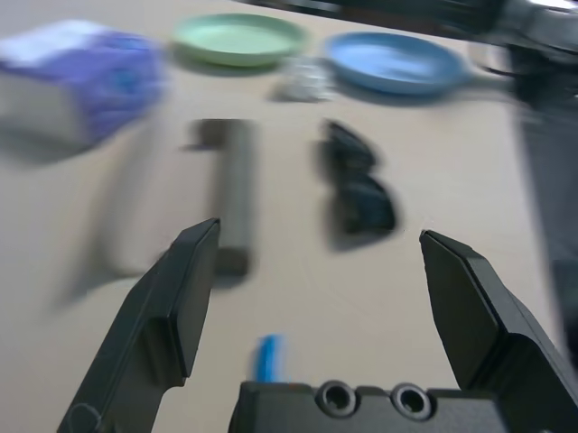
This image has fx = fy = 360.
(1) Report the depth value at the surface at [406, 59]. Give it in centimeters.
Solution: Around 54.5 cm.
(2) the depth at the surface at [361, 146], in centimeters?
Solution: That's 33.6 cm.
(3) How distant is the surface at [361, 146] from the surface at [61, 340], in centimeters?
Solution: Close to 27.6 cm.
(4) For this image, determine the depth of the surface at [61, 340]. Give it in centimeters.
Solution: It's roughly 19.6 cm from the lens.
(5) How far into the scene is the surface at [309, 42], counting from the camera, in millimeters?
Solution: Roughly 572 mm.
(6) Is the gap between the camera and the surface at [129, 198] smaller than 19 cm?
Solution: no
